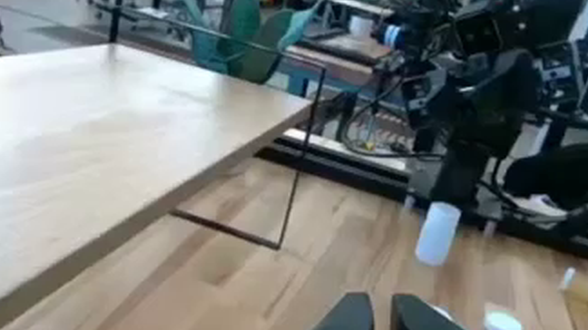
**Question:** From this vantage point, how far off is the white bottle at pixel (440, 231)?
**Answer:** 23.2 in

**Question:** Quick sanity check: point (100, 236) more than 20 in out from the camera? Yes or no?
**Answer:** no

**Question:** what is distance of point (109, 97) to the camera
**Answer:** 15.2 in

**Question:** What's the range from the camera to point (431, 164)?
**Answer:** 32.4 in

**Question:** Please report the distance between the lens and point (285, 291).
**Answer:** 19.4 in

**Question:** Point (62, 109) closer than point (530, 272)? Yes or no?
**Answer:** yes

